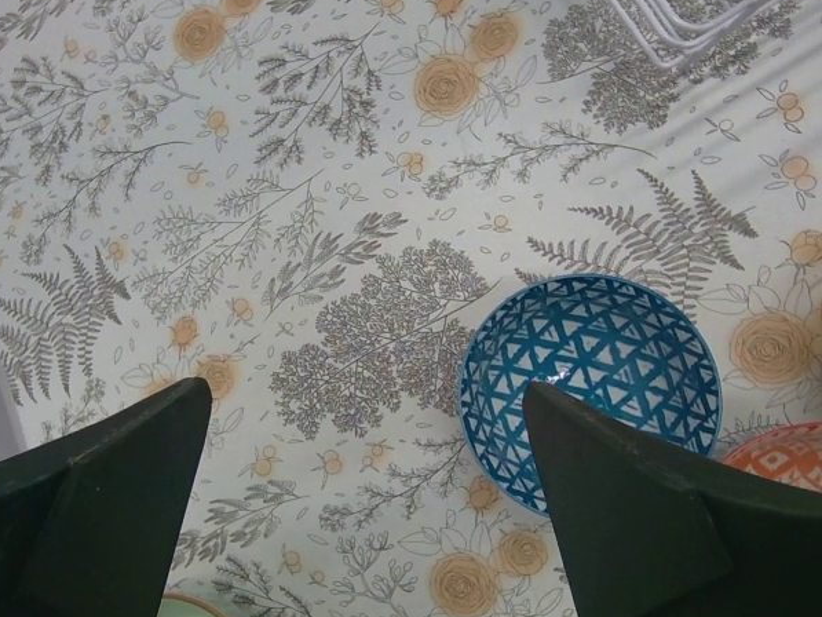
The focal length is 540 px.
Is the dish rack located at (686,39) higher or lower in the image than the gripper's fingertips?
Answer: higher
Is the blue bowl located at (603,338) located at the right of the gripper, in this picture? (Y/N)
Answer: Y
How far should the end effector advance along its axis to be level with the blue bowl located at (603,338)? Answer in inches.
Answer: 3.9 inches
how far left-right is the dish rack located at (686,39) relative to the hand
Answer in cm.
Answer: right: 18.0 centimetres
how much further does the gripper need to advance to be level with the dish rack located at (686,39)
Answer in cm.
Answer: 23.9 centimetres
